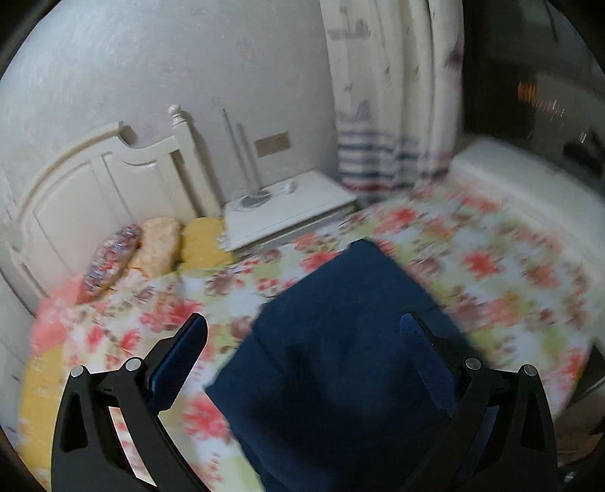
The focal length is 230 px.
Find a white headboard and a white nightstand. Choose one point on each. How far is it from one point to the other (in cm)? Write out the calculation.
White headboard: at (171, 176), depth ≈ 91.8 cm
White nightstand: at (305, 202), depth ≈ 94.0 cm
Offset in the image plane ≈ 64.0 cm
Depth offset = 94.0 - 91.8 = 2.2 cm
Total distance = sqrt(offset in the image plane^2 + depth offset^2) = sqrt(64.0^2 + 2.2^2) = 64.0 cm
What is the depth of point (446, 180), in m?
0.57
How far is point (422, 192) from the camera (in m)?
0.54
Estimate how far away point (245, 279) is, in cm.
42.9
